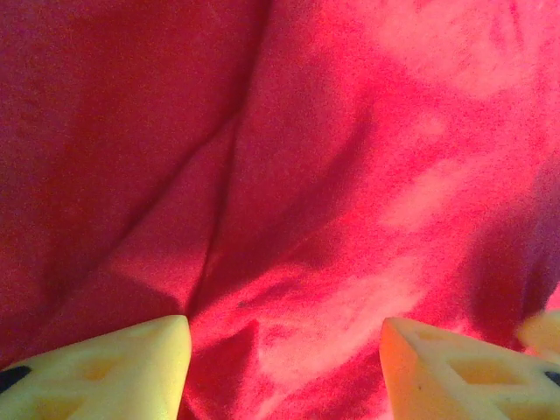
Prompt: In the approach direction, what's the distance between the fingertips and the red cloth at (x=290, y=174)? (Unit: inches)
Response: 1.0 inches

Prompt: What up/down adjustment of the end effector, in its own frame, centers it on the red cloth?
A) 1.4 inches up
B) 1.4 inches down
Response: A)

